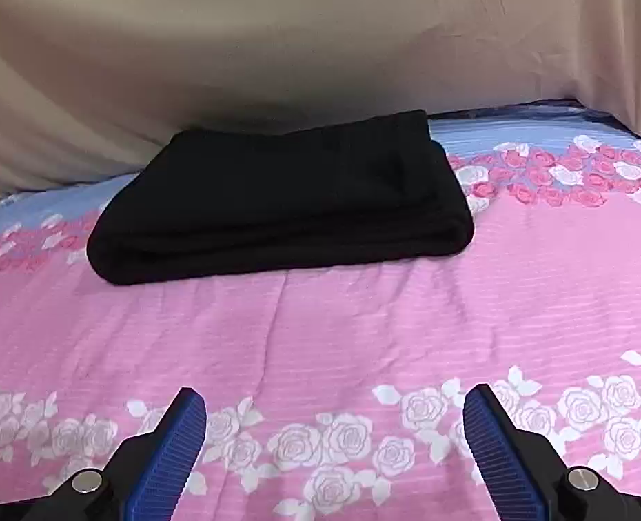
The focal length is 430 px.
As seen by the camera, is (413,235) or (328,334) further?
(413,235)

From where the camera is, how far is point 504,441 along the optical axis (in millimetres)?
87

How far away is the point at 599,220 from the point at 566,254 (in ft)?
0.228

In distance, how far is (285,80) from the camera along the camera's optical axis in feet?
1.374

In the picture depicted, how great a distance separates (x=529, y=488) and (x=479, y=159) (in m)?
0.396

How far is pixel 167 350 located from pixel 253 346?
0.061m

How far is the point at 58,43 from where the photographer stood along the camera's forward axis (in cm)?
37.7

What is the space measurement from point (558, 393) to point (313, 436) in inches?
5.09

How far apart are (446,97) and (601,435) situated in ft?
1.300

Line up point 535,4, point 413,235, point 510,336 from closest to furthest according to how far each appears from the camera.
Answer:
point 510,336 < point 413,235 < point 535,4

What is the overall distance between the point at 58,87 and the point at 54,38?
8.1 centimetres

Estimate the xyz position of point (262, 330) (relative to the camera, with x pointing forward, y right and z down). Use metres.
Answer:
(0.269, -0.037, 0.045)

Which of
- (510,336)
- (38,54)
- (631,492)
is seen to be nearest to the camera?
(631,492)

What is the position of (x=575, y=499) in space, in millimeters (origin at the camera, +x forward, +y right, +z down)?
(62, 50, 46)

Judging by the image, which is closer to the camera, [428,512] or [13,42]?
[428,512]

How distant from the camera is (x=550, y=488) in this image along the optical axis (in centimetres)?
6.8

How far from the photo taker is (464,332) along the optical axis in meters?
0.237

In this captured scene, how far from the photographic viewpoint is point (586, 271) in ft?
0.856

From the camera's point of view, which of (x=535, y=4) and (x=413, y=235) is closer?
(x=413, y=235)

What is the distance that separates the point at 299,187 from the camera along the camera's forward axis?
324 mm

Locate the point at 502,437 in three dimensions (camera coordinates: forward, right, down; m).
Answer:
(0.089, 0.044, 0.042)

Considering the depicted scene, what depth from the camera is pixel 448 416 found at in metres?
0.193

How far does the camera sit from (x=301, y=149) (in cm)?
39.7
